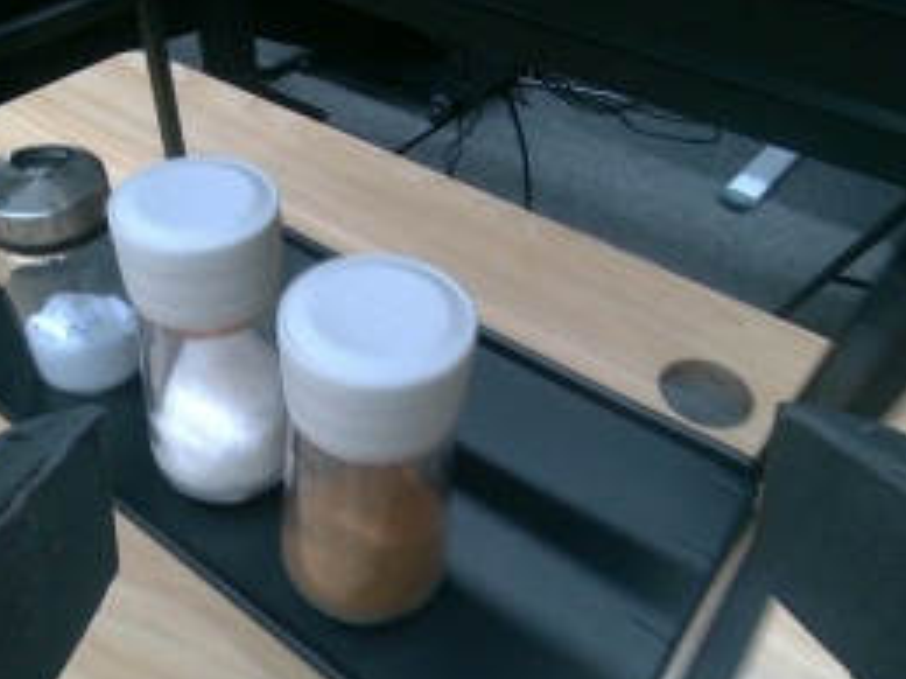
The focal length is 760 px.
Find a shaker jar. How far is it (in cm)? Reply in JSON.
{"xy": [36, 187], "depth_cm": 30.7}
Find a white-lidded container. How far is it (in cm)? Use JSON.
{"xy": [194, 208], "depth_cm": 24.7}
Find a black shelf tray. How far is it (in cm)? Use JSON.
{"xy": [512, 677], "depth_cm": 28.1}
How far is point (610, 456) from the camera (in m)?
0.353
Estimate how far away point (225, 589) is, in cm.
30.1
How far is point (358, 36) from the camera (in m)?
1.841
